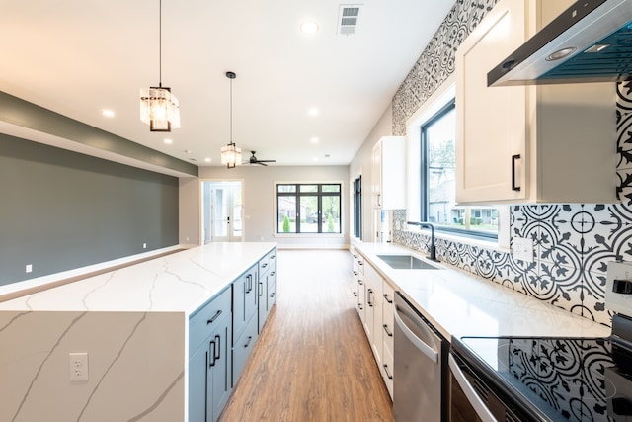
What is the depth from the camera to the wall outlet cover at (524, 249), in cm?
129.8
